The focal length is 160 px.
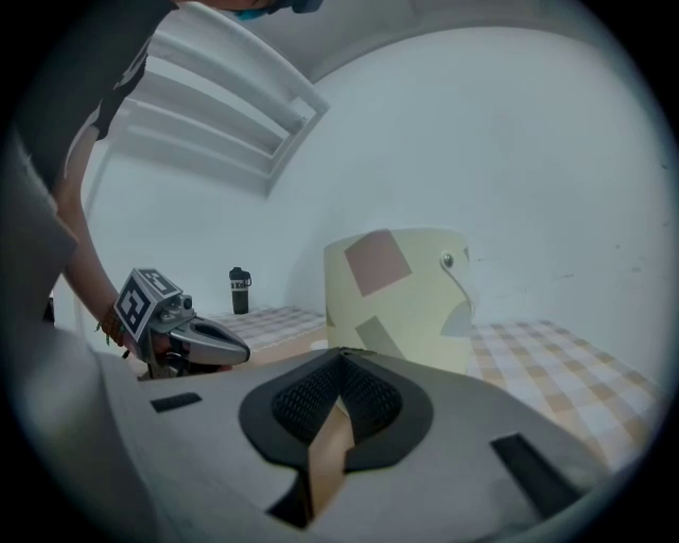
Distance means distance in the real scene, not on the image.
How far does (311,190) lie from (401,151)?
443 mm

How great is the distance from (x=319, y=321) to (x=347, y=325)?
426mm

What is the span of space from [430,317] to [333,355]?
0.081m

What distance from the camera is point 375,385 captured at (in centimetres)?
7.0

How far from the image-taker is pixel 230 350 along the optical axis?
0.557 ft

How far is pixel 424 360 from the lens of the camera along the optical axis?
0.373 feet

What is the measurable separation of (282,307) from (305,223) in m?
0.441

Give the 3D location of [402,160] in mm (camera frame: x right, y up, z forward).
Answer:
(224, 381, 493)

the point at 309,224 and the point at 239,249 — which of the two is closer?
the point at 309,224

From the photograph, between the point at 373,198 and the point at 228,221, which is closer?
the point at 373,198

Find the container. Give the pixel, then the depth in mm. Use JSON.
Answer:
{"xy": [402, 297], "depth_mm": 112}

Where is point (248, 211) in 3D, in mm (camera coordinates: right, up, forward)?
(-557, 335, 871)

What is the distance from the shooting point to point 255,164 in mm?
912

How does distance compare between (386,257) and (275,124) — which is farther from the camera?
(275,124)

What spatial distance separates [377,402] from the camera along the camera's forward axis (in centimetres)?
6.7

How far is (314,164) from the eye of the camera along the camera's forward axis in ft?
2.421

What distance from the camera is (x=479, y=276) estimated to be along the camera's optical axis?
0.357m

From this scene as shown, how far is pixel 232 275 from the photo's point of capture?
65.7cm
